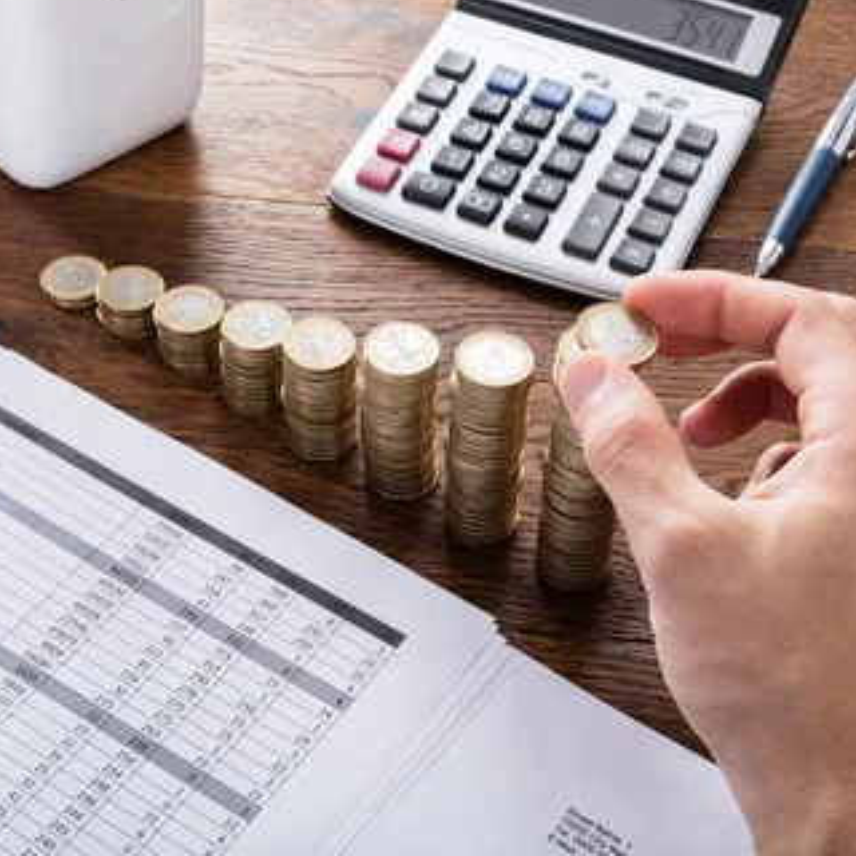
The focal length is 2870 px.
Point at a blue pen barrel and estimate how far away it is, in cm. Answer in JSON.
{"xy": [803, 193], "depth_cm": 100.2}
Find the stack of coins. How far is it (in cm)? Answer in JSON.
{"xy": [565, 458], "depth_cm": 85.4}
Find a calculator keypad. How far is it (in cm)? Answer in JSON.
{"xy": [541, 161], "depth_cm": 99.7}
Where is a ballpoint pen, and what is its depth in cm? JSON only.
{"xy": [819, 169], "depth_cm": 101.0}
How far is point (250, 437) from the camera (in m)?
0.931
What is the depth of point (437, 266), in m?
0.985
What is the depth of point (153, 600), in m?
0.874
